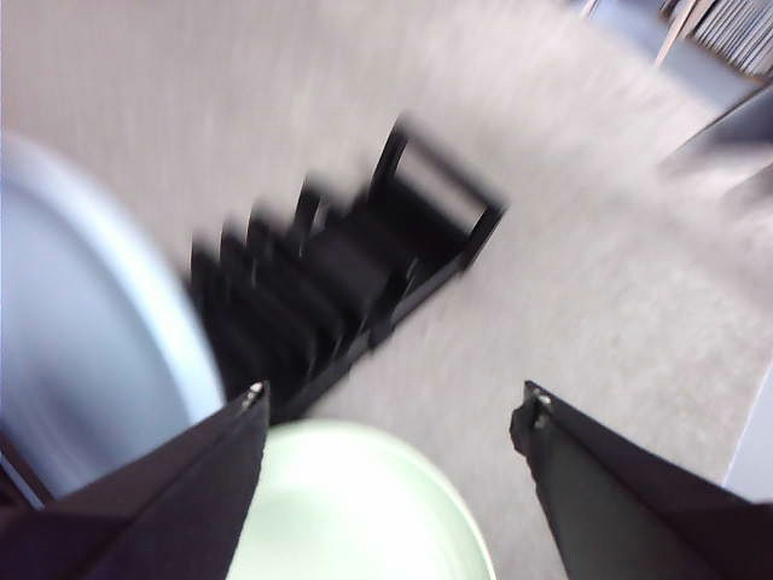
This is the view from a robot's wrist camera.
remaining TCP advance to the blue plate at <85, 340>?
~13.4 centimeters.
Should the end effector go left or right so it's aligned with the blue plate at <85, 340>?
Left.
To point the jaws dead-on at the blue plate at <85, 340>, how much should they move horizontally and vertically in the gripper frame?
Left by 15.0 centimeters and down by 4.4 centimeters.
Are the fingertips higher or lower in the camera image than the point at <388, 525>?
Higher.
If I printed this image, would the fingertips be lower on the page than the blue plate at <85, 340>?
Yes.
